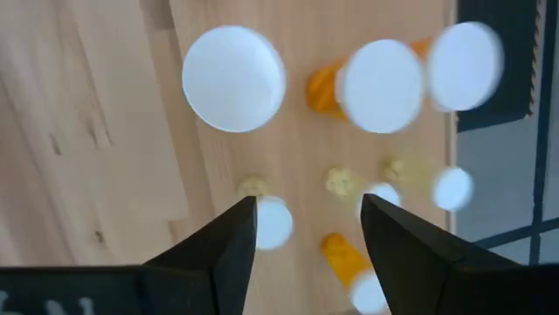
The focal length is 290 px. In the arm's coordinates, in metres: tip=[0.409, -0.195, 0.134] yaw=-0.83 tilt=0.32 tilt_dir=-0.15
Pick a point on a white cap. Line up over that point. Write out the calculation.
White cap: pixel (233, 71)
Going straight down, the gripper lands at: (264, 164)
Error right in the picture ≈ -0.026 m
Error up in the picture ≈ 0.053 m
Picture right, in the arm's axes = (cos(yaw), sin(yaw)) = (cos(-0.83), sin(-0.83)) = (0.675, -0.738)
Picture up, in the arm's axes = (-sin(yaw), cos(yaw)) = (0.738, 0.675)
Move = error right × picture right + error up × picture up = -0.026 × (0.675, -0.738) + 0.053 × (0.738, 0.675) = (0.022, 0.055) m
New position = tip + move = (0.409, -0.195) + (0.022, 0.055) = (0.431, -0.140) m
Distance to move = √(0.022² + 0.055²) = 0.059 m
Lined up to begin with (within 0.02 m)? 0.059 ≥ 0.02, so no
